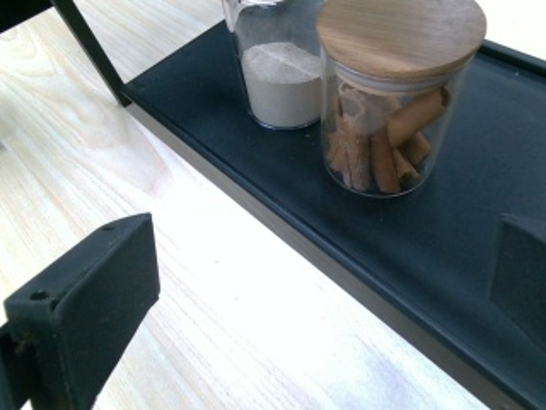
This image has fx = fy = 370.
closer to camera: the spot at pixel [342, 257] or the wooden-lidded jar near [393, 94]? The wooden-lidded jar near [393, 94], I think.
Depth of the spot at pixel [34, 139] from the viewer? Roughly 0.286 m from the viewpoint.
Find the real distance, not the image one, between the wooden-lidded jar near [393, 94] and the spot at pixel [229, 197]. I get 0.119 m.
How much larger is the depth of the spot at pixel [45, 72] than that of the spot at pixel [229, 197]? Just about 0.101 m.
The spot at pixel [17, 118] is how far from the camera? 0.302 m, roughly.
